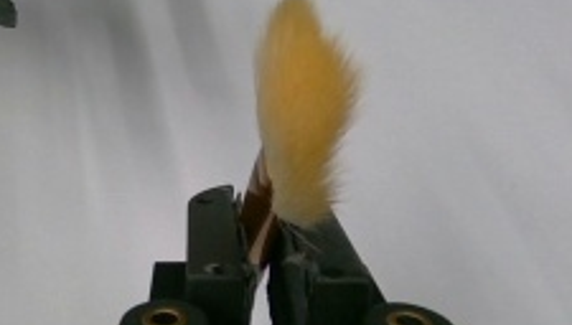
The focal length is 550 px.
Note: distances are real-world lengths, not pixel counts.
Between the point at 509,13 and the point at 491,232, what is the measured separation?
5.55 inches

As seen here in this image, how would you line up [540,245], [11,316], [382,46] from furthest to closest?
[382,46] → [540,245] → [11,316]

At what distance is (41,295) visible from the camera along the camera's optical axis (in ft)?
0.812

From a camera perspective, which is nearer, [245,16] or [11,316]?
[11,316]

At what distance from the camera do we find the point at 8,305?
244mm

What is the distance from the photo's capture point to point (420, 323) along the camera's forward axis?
0.074m

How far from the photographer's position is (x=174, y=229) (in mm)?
266

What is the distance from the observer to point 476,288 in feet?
0.823

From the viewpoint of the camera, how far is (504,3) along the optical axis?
345 millimetres

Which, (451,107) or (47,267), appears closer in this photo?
(47,267)

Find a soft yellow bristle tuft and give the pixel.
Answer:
(306,125)

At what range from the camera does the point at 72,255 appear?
25.9 centimetres

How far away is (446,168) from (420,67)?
6.6 cm

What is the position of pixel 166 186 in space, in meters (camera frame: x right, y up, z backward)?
(-0.062, -0.013, -0.280)

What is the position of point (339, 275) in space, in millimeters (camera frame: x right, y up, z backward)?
(7, -16, -79)

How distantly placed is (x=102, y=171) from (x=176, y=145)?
4.2 centimetres

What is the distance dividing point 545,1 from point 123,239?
272 millimetres

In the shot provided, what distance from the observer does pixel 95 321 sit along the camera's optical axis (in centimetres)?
24.1
